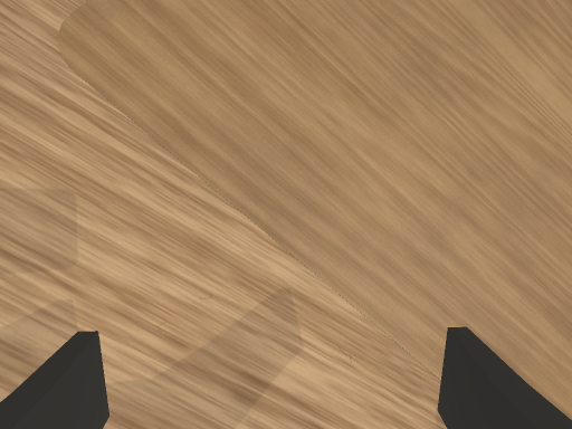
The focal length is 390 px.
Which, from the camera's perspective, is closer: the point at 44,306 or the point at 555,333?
the point at 44,306

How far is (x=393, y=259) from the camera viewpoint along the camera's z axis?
175 mm

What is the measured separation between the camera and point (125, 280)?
0.140 meters

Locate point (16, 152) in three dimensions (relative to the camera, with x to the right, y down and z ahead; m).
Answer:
(-0.095, -0.022, 0.137)

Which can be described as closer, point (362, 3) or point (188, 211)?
point (188, 211)

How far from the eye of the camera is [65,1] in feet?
0.498

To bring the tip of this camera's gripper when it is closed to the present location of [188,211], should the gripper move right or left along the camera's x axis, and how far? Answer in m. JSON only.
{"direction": "left", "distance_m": 0.035}

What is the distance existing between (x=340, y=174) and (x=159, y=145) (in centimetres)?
7.8

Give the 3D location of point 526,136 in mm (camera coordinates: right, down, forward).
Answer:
(133, -43, 215)

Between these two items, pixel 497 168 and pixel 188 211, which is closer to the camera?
pixel 188 211

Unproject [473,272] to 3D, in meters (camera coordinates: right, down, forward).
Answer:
(0.090, 0.028, 0.187)

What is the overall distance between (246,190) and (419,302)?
92mm

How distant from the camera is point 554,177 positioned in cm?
21.6

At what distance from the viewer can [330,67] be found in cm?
18.4

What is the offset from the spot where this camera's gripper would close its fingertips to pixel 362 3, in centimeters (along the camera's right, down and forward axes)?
(4.1, -14.5, 10.2)

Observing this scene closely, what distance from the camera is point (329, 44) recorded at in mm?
186

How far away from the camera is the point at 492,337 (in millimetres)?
184

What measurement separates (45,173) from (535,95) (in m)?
0.250

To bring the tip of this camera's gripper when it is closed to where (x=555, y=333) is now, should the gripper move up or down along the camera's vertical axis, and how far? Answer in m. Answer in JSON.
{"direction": "down", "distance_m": 0.021}

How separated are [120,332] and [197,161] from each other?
69 millimetres

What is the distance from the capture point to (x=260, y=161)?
164 mm

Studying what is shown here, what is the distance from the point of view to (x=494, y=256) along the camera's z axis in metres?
0.193

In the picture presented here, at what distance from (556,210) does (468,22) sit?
11.4 cm

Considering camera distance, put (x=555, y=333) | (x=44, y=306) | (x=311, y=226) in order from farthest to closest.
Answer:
1. (x=555, y=333)
2. (x=311, y=226)
3. (x=44, y=306)

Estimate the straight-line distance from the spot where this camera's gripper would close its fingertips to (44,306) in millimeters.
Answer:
87

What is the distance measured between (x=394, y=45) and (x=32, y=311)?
7.69 inches

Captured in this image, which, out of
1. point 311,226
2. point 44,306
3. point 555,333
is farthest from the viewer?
point 555,333
